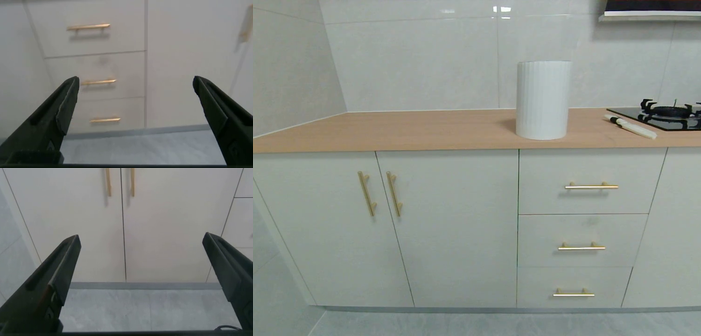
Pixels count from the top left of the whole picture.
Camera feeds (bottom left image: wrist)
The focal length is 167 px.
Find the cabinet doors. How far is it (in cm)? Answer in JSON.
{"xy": [121, 214], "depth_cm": 64.8}
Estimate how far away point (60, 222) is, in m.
0.670
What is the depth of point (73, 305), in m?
0.915
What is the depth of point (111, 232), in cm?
69.5
